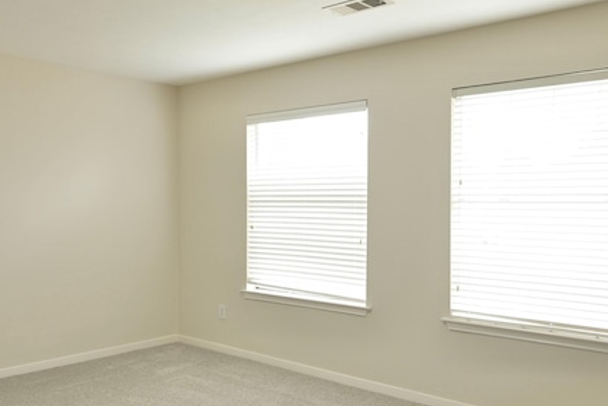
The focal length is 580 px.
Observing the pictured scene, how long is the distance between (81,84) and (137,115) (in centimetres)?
59

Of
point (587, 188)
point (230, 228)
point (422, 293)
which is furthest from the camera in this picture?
point (230, 228)

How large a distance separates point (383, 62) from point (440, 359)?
2.04 meters

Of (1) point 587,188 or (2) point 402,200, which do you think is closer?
(1) point 587,188

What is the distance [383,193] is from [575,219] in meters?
1.21

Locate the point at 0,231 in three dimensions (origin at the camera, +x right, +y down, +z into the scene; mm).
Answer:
(-2284, 215, 4145)

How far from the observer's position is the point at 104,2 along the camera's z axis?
305 cm

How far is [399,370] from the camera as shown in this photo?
157 inches

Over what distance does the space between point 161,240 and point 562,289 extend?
3.39 m

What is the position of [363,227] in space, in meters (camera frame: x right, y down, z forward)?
(0.42, 0.18, 4.19)

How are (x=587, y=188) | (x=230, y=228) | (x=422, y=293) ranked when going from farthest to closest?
1. (x=230, y=228)
2. (x=422, y=293)
3. (x=587, y=188)

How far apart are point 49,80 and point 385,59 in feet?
8.56

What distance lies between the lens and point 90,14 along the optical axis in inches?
128

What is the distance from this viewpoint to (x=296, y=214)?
459 centimetres

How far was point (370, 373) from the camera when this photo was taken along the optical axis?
4134mm

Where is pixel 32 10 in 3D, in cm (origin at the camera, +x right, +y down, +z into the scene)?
(-153, -109, 316)

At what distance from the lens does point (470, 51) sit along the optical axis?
12.2ft

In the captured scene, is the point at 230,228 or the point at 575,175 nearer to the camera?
the point at 575,175

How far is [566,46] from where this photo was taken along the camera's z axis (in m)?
3.38

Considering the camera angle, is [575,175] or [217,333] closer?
[575,175]

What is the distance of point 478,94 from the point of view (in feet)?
12.1

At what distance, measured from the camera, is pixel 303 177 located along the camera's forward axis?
4551 millimetres

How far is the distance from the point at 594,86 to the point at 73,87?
3.71 meters
